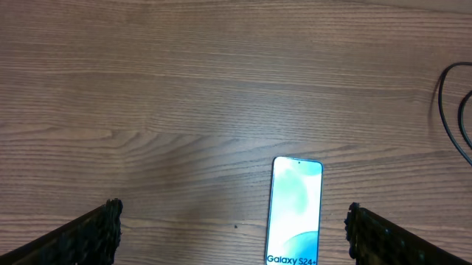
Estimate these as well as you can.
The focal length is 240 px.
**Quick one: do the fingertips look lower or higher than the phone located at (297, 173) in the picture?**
The fingertips are lower in the picture.

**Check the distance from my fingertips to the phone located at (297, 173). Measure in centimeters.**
The phone located at (297, 173) is 27.5 cm away.

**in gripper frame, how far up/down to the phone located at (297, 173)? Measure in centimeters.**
Move 13.7 cm down.

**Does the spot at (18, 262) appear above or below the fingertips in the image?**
In the image, the spot at (18, 262) is below the fingertips.

